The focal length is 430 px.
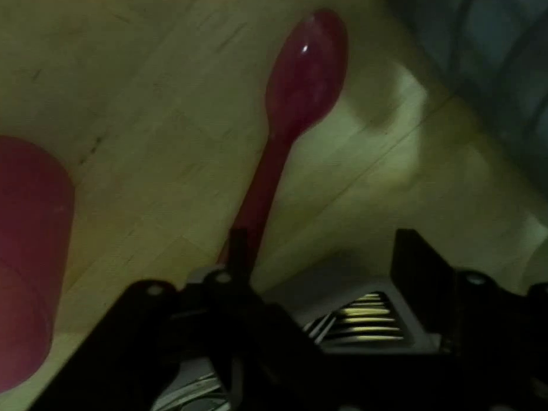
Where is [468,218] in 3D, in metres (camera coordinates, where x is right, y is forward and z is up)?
(0.109, 0.252, -0.007)

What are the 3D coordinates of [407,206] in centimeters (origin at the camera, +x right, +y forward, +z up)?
(7.2, 24.0, 0.0)

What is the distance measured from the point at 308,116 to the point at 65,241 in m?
0.115

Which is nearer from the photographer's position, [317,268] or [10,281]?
[10,281]

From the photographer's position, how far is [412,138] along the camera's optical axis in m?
0.218

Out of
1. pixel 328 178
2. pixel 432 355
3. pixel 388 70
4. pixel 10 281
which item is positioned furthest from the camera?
pixel 328 178

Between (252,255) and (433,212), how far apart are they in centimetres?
10.3

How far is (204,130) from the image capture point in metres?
0.196

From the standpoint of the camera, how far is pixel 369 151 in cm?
21.8

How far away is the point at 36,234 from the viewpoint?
141mm

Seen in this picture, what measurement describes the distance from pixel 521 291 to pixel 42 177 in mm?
289

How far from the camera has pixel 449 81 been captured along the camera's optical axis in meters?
0.192

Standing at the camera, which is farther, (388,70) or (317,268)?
(317,268)

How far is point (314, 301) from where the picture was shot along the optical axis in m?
0.213

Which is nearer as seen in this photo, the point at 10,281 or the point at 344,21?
the point at 10,281

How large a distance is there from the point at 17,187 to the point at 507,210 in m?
0.246

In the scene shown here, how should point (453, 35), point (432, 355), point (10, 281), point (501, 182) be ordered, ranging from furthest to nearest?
point (501, 182), point (453, 35), point (10, 281), point (432, 355)

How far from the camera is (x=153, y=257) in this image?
0.231 metres

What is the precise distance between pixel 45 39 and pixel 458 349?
175 millimetres

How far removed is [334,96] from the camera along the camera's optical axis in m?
0.189

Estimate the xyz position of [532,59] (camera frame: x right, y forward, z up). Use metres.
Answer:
(0.104, 0.185, 0.059)

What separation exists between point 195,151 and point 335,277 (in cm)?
9.4

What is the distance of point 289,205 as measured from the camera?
0.227 m
